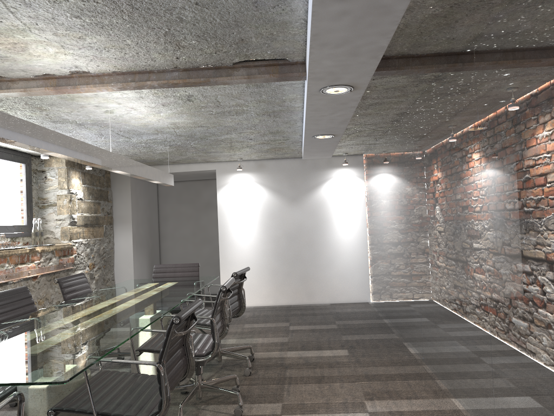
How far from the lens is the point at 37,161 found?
5815 millimetres

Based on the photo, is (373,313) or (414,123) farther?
(373,313)

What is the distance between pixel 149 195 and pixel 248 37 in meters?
5.99

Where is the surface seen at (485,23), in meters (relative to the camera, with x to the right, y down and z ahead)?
(1.03, -0.91, 2.36)

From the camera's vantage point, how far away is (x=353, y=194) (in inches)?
276

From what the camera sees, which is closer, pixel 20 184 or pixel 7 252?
pixel 7 252

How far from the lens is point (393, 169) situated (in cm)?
490

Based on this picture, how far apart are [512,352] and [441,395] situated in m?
1.12

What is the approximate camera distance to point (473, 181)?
2681mm

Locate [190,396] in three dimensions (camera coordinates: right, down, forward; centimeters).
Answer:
(-55, 119, 303)

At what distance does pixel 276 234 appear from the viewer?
23.1 feet

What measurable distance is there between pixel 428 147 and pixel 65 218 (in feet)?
14.3

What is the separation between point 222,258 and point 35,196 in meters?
2.62

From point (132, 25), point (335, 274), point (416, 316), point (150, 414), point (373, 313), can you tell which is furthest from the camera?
point (335, 274)

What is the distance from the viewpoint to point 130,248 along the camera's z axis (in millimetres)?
7139

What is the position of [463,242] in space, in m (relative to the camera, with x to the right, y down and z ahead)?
(1.12, 0.21, 2.89)

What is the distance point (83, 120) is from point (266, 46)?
2195 mm

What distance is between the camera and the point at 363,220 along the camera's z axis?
699 centimetres

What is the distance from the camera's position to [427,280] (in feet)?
12.3

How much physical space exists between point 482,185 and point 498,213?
9.2 inches

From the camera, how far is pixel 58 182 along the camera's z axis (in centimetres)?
581

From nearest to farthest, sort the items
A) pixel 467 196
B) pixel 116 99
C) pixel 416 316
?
pixel 467 196 → pixel 116 99 → pixel 416 316

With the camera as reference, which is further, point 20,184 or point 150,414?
point 20,184
